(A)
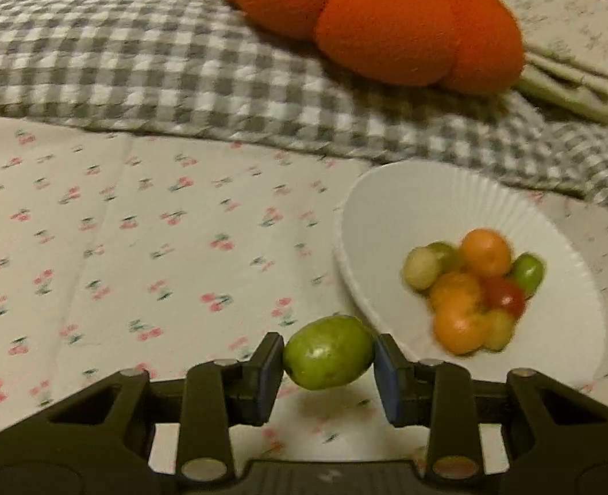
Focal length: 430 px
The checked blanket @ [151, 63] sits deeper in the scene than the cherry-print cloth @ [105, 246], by 7.2 centimetres.
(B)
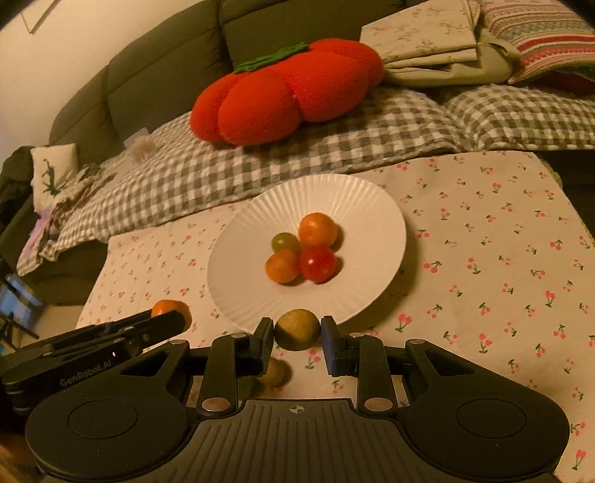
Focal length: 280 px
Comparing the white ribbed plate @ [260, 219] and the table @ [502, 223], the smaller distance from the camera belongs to the table.
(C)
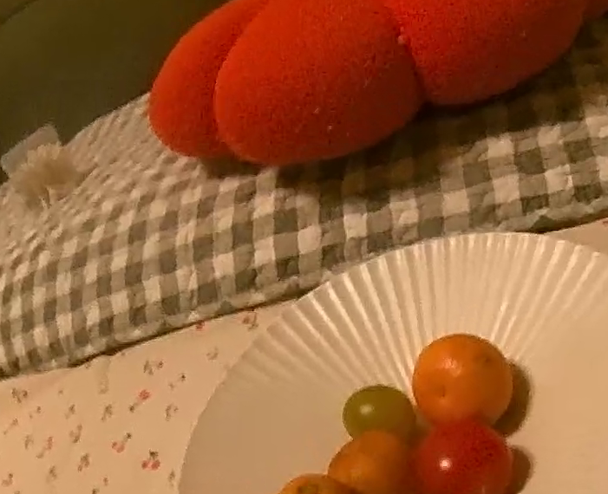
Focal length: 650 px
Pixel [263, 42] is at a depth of 39.3 centimetres.
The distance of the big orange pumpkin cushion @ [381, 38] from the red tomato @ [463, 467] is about 24.6 centimetres.
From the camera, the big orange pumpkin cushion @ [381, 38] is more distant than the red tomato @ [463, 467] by 14.2 centimetres.
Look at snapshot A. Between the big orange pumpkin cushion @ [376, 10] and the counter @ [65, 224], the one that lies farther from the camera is the big orange pumpkin cushion.
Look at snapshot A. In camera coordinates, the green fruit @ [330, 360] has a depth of 14.3 centimetres.
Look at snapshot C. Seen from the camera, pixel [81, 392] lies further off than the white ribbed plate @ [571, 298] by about 19.6 centimetres.
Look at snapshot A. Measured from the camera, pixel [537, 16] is 54.7 centimetres away.
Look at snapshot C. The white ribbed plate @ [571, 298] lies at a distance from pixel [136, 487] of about 25.3 centimetres.
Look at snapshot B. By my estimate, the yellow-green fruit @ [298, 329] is 12.5 centimetres from the camera.
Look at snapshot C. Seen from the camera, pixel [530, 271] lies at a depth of 28.1 centimetres.
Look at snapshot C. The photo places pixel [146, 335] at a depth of 45.1 centimetres.
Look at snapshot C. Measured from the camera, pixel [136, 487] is 34.1 centimetres away.
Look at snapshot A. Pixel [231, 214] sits 30.4 centimetres from the camera.
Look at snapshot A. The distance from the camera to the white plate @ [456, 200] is 33.7 centimetres.
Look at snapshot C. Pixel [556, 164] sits 34.8 centimetres from the camera.
